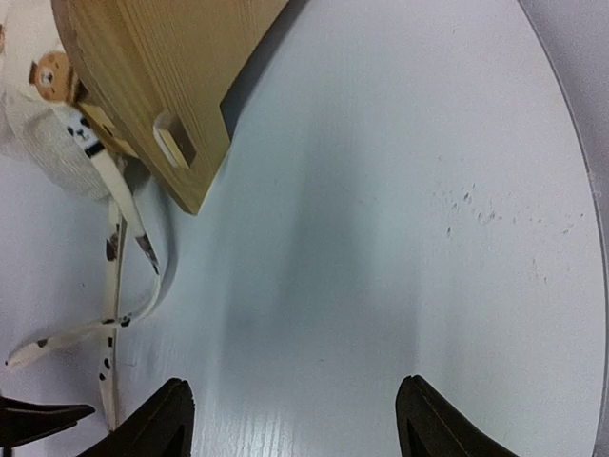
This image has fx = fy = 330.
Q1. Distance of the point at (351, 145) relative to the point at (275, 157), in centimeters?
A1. Roughly 5.8 centimeters.

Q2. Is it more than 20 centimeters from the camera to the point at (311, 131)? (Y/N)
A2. Y

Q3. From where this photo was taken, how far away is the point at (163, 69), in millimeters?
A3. Depth: 129 millimeters.

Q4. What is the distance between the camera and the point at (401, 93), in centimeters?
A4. 25.5 centimeters, roughly.

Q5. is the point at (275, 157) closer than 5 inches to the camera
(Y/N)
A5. N

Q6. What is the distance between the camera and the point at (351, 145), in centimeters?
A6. I'd say 23.8 centimeters.

